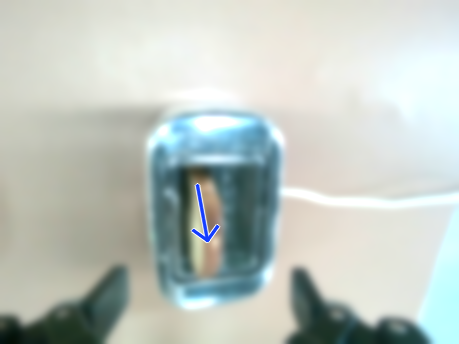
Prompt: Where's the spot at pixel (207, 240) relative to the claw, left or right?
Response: left

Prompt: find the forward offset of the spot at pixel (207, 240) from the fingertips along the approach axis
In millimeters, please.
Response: approx. 103 mm

